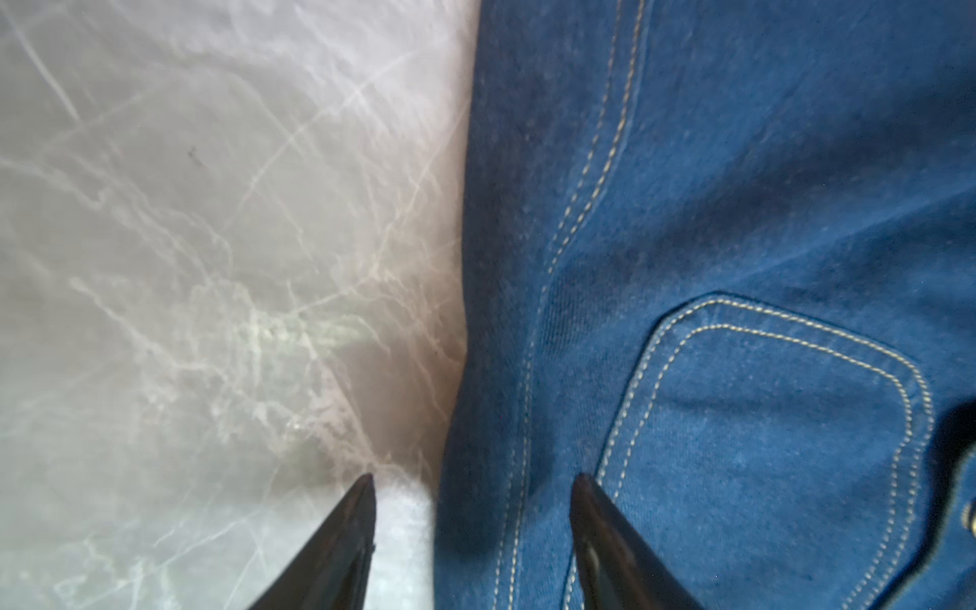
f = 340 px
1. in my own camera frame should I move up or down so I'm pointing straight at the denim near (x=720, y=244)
Up
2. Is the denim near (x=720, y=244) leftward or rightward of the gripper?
Right
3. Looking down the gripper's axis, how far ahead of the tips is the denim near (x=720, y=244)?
1.0in
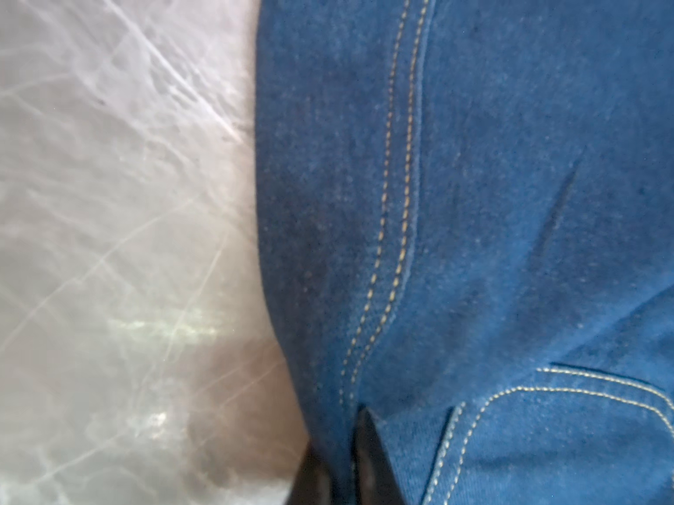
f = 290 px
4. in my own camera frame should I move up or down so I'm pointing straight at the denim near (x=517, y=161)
Up
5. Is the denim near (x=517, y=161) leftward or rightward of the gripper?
Right
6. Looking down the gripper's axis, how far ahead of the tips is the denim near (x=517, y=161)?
1.2in
